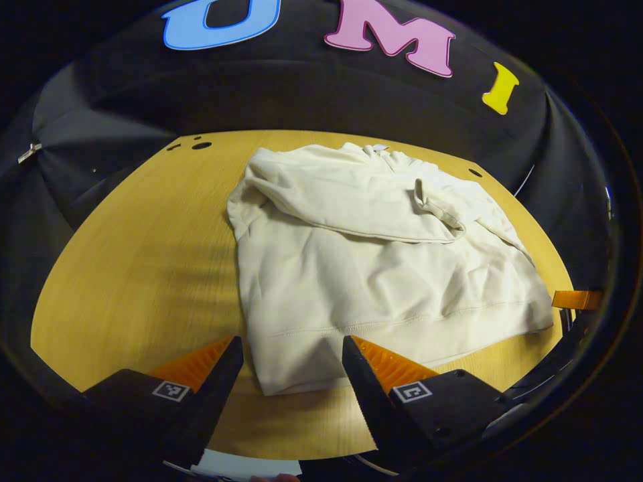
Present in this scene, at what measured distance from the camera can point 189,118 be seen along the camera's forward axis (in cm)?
43.5

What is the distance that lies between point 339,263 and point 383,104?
553 millimetres

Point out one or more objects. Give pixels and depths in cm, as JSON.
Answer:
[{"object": "wooden table", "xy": [133, 268], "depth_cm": 18.1}]

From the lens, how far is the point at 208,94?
0.381 metres

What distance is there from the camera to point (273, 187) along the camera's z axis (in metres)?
0.251

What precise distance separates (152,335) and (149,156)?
652 millimetres

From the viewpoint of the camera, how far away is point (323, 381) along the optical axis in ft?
0.438

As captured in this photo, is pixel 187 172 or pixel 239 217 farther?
pixel 187 172

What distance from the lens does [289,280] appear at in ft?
0.634

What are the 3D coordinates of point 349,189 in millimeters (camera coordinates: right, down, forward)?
(42, -86, 306)

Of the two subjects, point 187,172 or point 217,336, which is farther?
point 187,172

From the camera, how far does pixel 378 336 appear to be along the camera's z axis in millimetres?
156

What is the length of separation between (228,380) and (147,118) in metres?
0.737

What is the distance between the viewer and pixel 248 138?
18.96 inches

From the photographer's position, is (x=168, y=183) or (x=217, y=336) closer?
(x=217, y=336)

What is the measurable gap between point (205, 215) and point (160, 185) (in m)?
0.173

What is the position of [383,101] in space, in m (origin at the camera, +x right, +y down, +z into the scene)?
(0.188, -0.437, 0.460)

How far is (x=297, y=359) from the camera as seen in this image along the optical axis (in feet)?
0.467
